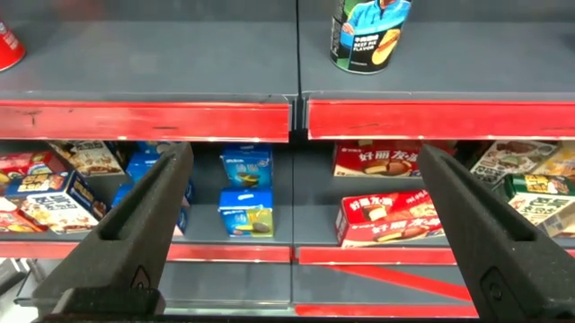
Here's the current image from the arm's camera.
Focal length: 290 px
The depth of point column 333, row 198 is 71.9 cm.
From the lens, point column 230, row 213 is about 56.9 cm away.
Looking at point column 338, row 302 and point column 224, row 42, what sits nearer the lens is point column 224, row 42.
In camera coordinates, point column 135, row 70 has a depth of 31.9 cm.
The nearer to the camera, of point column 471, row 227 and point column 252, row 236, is point column 471, row 227.
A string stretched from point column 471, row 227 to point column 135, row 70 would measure 34.1 cm.
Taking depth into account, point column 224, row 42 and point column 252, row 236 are 43.7 cm apart.
